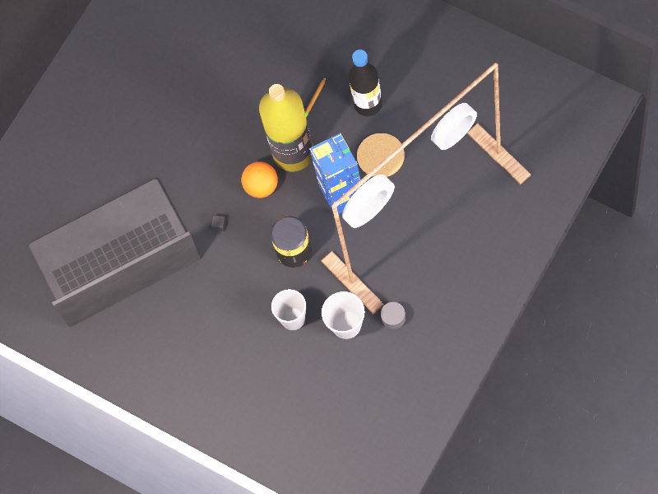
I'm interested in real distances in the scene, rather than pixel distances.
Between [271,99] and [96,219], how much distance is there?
1.667ft

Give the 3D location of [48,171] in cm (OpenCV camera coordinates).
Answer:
(-59.5, -15.9, 442.5)

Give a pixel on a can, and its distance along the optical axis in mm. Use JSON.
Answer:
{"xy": [291, 241], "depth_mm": 4203}

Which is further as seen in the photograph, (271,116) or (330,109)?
(330,109)

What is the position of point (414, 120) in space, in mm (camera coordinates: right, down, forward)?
(181, -265, 4389)

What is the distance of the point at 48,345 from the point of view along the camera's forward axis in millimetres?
4290

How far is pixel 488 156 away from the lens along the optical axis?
14.261ft

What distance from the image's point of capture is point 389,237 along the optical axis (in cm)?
430.4

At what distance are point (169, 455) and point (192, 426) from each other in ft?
0.326

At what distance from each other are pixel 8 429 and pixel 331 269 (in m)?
1.114

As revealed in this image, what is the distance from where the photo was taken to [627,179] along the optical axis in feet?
15.832

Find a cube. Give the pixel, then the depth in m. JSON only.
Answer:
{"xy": [218, 223], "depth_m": 4.322}

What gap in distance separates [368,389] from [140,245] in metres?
0.568

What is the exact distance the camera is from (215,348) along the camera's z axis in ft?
13.962

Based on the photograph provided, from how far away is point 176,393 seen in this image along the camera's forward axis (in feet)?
13.877

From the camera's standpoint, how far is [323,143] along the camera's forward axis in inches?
163.91

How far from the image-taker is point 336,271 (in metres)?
4.277
